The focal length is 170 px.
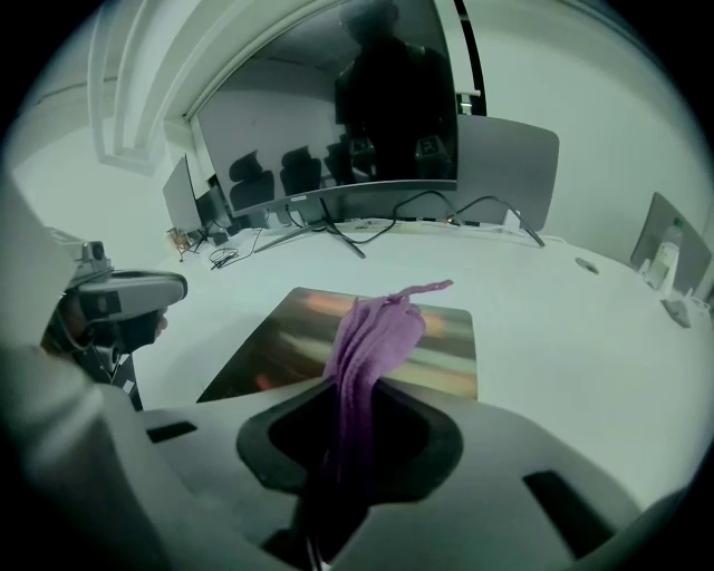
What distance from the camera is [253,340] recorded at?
0.175 m

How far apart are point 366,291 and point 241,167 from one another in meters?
0.447

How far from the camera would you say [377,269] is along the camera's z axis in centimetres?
26.0

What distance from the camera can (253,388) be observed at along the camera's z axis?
128 millimetres

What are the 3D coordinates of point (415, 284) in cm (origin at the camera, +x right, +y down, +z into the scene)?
(7.7, -0.7, 21.8)

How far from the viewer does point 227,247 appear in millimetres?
489

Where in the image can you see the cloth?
(367, 340)

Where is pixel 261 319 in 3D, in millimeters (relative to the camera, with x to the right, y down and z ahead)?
(-130, 40, 208)

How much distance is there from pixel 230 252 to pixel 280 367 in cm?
50.4

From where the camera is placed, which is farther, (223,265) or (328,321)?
(223,265)

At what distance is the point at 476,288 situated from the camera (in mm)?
193

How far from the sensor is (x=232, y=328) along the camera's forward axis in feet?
0.665

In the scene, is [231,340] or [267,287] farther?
[267,287]

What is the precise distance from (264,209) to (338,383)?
458 mm

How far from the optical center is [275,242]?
1.403 ft

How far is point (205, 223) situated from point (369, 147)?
3.434ft

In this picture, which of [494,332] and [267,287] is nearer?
[494,332]

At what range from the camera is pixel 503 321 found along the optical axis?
14.7 cm
